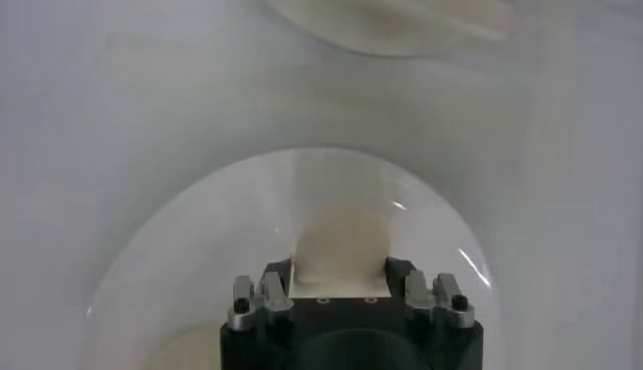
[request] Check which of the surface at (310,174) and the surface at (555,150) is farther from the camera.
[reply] the surface at (555,150)
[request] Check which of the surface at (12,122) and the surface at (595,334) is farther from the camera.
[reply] the surface at (595,334)
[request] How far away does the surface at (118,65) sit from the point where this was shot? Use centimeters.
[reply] around 22.9 centimetres
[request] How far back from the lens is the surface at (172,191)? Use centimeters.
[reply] around 23.7 centimetres
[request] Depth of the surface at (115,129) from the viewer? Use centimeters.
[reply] around 22.8 centimetres
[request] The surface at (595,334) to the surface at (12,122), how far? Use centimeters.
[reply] around 52.6 centimetres
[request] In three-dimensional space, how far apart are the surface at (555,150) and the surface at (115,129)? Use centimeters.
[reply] around 38.1 centimetres
